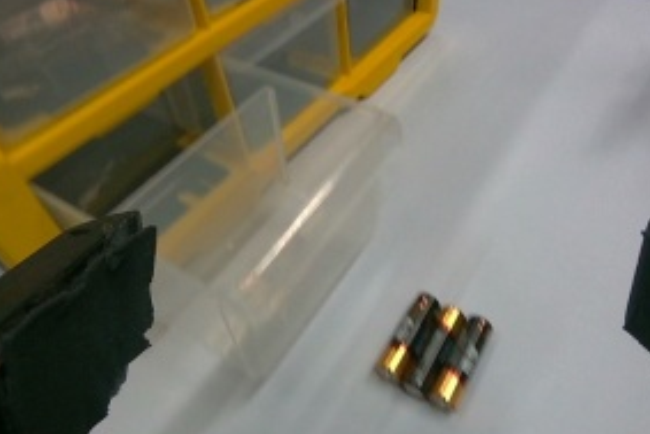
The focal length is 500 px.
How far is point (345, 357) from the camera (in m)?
0.260
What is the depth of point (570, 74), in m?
0.415
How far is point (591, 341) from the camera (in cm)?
25.6
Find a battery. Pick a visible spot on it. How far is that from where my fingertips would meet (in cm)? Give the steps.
Where the fingertips would meet: pixel (384, 249), depth ≈ 11.4 cm
Battery: pixel (449, 389), depth ≈ 23.1 cm
Forward = object depth − fingertip depth = 23.1 − 11.4 = 11.7 cm
Right of the fingertips ≈ 4.0 cm
Down from the fingertips ≈ 7.3 cm
Straight-line distance = √(forward² + right² + down²) = √(11.7² + 4.0² + 7.3²) = 14.4 cm
